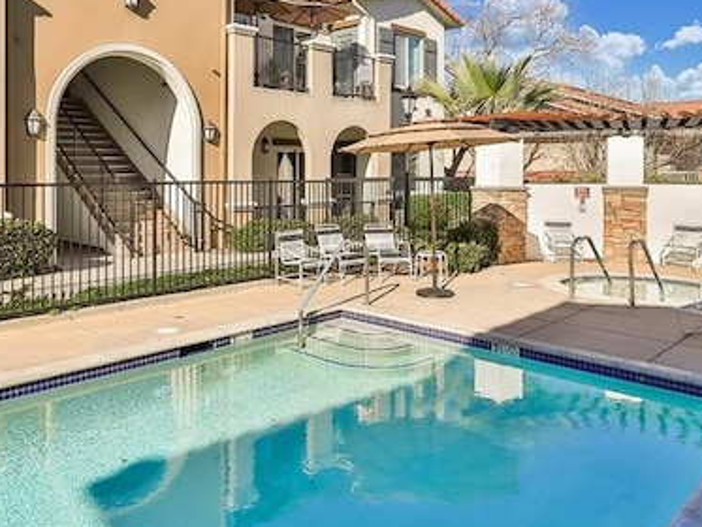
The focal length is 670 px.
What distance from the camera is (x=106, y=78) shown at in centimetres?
1723

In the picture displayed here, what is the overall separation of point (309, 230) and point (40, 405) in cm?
908

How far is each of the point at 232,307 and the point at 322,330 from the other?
158cm

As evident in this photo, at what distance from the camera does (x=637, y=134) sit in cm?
1505

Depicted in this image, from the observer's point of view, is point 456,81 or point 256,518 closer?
point 256,518

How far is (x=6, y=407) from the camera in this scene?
6.48 meters

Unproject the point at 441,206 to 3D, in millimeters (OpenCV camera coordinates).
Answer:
(2175, -1416, 16326)

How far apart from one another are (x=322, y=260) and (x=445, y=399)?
17.4 feet

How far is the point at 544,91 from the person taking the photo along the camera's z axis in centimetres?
1913

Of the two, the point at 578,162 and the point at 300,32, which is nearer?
the point at 300,32

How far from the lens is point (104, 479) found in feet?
17.7

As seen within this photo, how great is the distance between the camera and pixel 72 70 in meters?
13.4

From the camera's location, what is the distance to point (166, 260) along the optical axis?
538 inches

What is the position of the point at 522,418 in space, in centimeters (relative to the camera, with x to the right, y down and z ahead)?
(171, 156, 694)

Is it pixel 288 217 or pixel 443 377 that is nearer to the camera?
pixel 443 377

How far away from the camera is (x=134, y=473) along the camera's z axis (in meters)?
5.53

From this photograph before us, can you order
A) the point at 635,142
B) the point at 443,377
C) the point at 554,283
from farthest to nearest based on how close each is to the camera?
the point at 635,142
the point at 554,283
the point at 443,377

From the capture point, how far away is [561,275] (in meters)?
13.8

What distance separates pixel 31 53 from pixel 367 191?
34.7 feet

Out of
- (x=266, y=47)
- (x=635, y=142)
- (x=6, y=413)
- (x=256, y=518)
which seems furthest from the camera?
(x=266, y=47)

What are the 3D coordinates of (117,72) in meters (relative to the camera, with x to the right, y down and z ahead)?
(-6.18, -5.06, 17.02)

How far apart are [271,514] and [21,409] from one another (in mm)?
3063

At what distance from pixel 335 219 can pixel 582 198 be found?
5.85m
